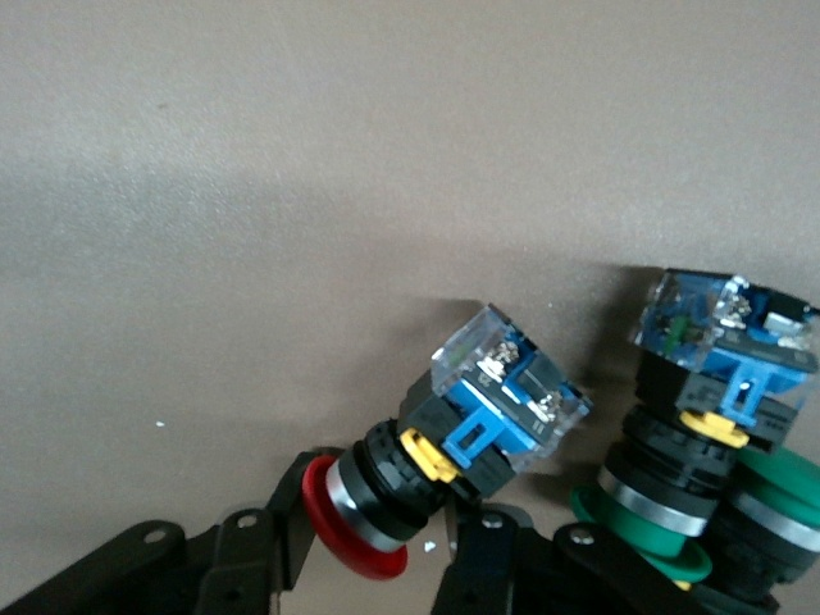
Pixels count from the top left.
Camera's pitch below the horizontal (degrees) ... 82
